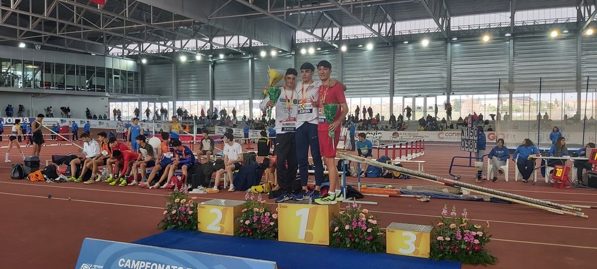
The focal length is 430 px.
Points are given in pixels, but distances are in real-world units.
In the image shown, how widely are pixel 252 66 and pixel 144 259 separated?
36.3 metres

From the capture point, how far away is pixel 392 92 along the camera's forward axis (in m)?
34.1

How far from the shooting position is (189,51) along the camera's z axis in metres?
35.2

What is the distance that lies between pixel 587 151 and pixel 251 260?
11.1 metres

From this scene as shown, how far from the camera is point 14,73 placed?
36969 millimetres

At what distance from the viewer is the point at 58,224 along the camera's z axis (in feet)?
21.5

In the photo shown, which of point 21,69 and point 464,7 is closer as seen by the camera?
point 464,7

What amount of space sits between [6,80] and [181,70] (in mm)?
14753

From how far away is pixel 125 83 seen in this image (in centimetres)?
4488

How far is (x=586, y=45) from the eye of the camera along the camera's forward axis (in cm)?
2842

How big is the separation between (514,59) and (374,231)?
29834mm

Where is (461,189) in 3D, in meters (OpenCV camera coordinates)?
(3.47, 1.18, 9.05)

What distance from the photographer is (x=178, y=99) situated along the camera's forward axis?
43.0m

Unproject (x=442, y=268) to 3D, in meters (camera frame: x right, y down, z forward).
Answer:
(1.49, 1.38, 4.39)

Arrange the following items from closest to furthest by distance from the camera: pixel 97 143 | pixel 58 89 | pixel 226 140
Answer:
pixel 226 140, pixel 97 143, pixel 58 89

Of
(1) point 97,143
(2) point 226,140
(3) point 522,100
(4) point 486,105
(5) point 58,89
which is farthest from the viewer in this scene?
(5) point 58,89

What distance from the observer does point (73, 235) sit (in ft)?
19.2

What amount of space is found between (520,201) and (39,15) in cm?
2458

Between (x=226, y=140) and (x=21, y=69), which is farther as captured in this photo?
(x=21, y=69)

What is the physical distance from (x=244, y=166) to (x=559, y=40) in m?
28.1

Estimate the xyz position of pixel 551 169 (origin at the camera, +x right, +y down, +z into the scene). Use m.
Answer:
(6.80, 0.94, 11.42)

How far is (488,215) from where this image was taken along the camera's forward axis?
7.14 meters

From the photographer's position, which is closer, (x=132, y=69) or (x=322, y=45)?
(x=322, y=45)
